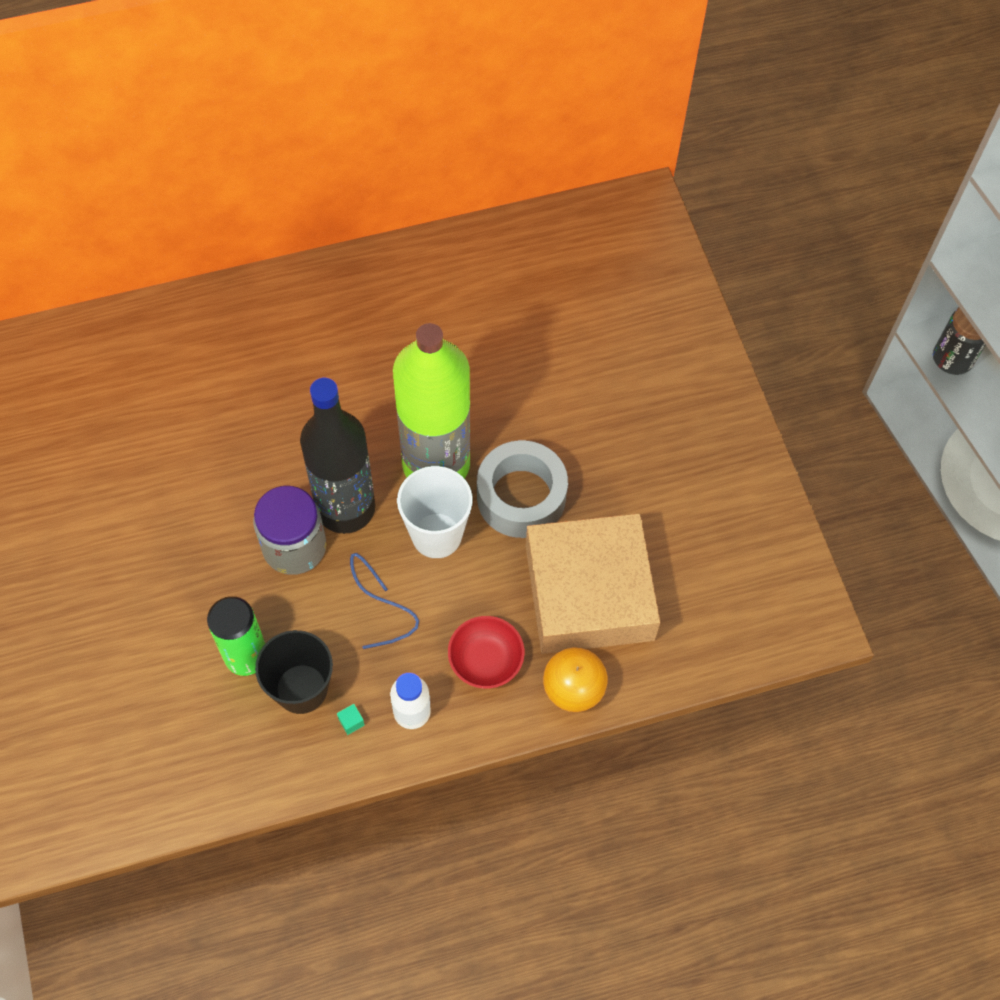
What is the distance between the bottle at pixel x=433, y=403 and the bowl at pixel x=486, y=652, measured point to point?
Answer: approx. 0.32 m
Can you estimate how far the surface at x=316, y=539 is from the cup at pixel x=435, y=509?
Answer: approx. 0.16 m
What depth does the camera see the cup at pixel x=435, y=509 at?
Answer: approx. 1.87 m
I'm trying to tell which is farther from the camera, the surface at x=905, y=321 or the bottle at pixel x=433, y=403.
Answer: the surface at x=905, y=321
